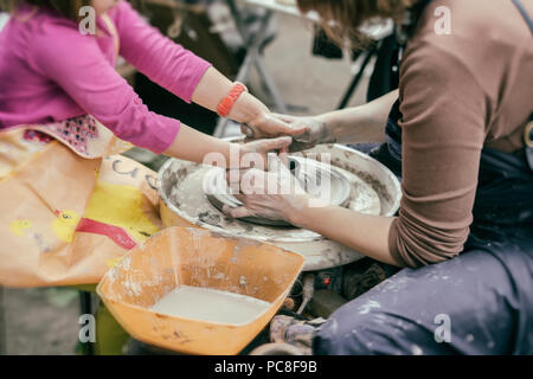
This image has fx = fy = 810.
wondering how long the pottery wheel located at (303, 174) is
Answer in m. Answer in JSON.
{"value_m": 0.28}
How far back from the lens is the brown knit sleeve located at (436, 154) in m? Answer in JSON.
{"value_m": 1.24}
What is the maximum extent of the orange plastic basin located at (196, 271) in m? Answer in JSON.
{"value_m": 0.34}
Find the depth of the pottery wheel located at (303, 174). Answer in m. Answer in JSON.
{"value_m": 1.61}
